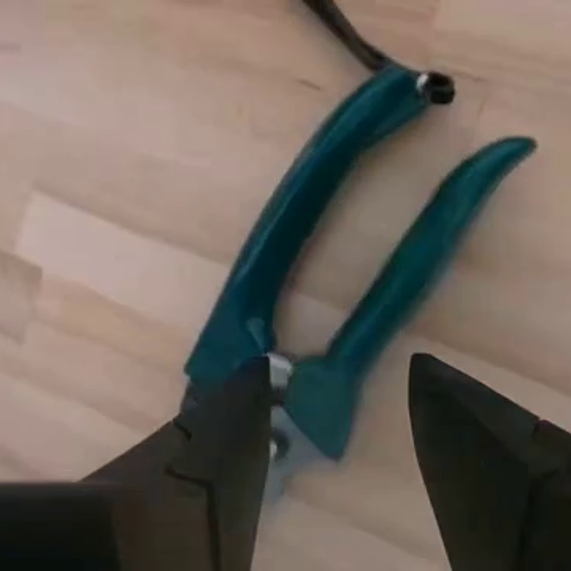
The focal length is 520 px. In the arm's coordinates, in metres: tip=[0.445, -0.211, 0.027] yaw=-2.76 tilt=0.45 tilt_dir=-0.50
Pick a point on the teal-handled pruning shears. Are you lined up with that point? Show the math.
Teal-handled pruning shears: pixel (405, 281)
Where the gripper would land: (362, 360)
Error right in the image ≈ 0.011 m
Error up in the image ≈ 0.020 m
Image right, in the arm's axes = (cos(yaw), sin(yaw)) = (cos(-2.76), sin(-2.76)) = (-0.928, -0.372)
Image up, in the arm's axes = (-sin(yaw), cos(yaw)) = (0.372, -0.928)
Move = error right · image right + error up · image up = 0.011 · (-0.928, -0.372) + 0.020 · (0.372, -0.928) = (-0.003, -0.023) m
Goal = tip + move = (0.445, -0.211) + (-0.003, -0.023) = (0.442, -0.234) m
Distance to move = √((-0.003)² + (-0.023)²) = 0.023 m
Lined up (within 0.02 m)? 0.023 ≥ 0.02, so no
